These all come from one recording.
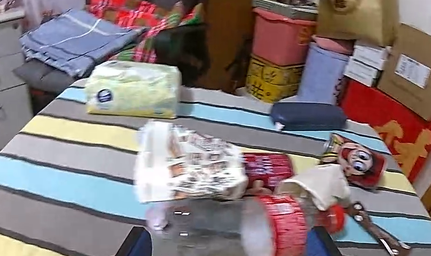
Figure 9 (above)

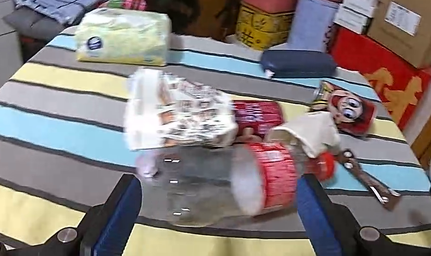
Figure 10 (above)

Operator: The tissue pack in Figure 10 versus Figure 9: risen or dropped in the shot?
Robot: risen
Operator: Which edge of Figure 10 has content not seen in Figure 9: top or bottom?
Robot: bottom
